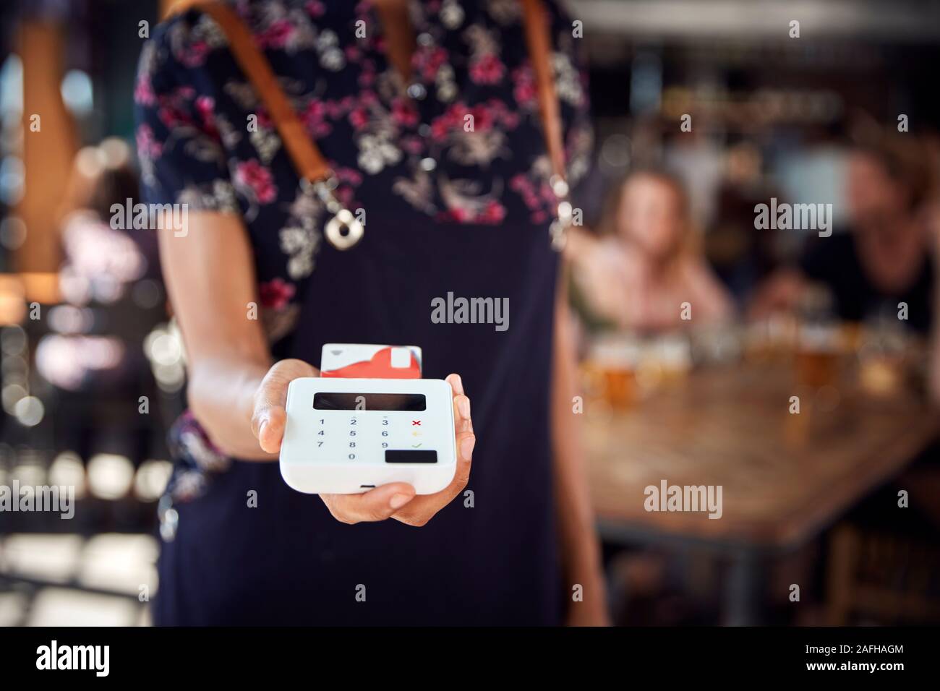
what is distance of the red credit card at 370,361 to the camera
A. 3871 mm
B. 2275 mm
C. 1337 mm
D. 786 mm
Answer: D. 786 mm
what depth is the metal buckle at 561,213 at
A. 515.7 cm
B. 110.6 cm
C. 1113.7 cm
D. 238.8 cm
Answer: B. 110.6 cm
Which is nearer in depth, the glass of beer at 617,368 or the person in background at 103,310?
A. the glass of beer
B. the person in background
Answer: A. the glass of beer
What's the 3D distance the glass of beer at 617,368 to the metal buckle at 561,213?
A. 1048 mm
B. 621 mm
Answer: A. 1048 mm
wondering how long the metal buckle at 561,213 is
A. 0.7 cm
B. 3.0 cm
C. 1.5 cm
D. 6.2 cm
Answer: D. 6.2 cm
